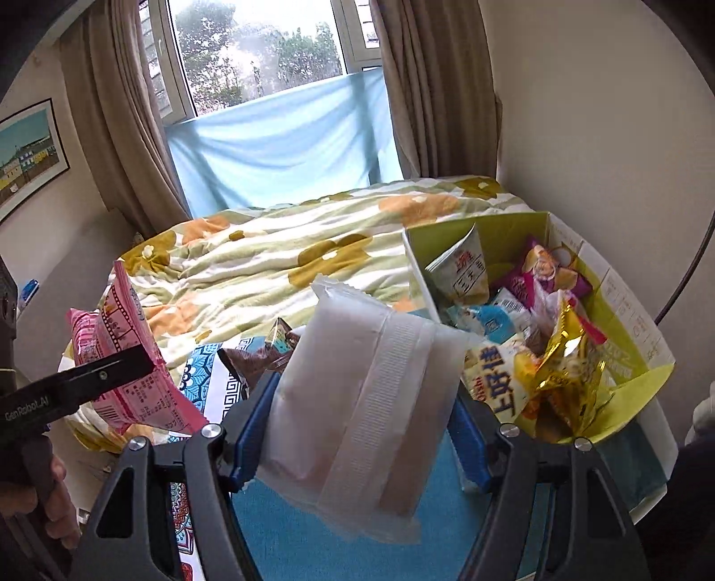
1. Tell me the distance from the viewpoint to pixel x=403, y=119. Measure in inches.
approximately 42.0 in
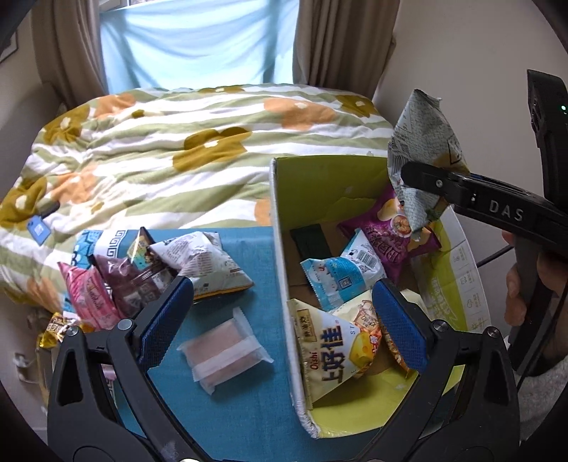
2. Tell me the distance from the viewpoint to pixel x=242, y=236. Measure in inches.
approximately 14.5 in
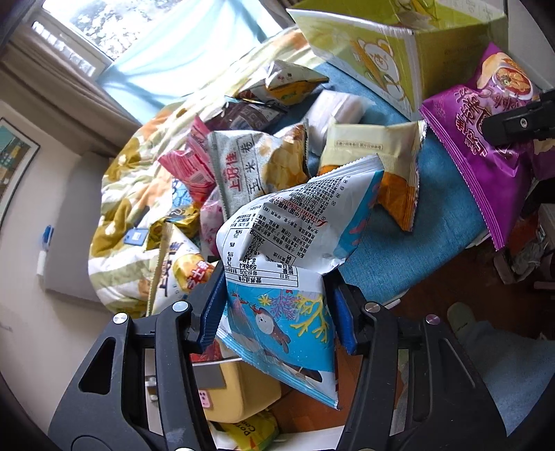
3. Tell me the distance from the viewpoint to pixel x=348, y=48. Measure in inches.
approximately 9.0 in
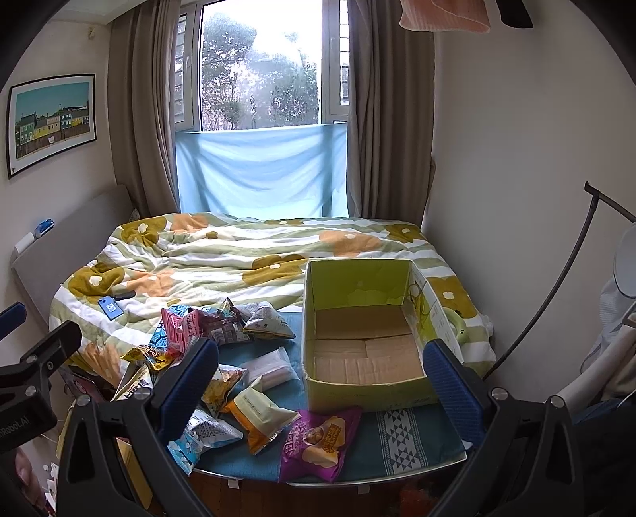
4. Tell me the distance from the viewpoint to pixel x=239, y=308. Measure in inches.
approximately 19.9 in
